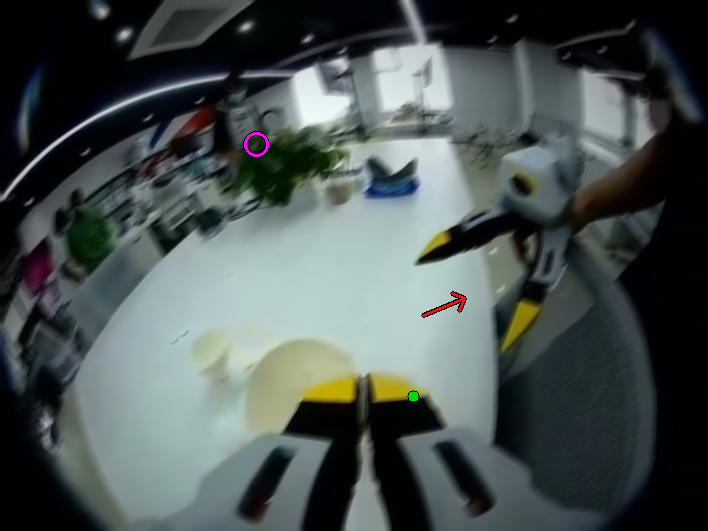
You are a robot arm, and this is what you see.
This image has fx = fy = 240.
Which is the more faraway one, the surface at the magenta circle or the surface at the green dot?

the surface at the magenta circle

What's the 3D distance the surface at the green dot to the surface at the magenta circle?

around 84.2 cm

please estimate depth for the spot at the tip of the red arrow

around 36.9 cm

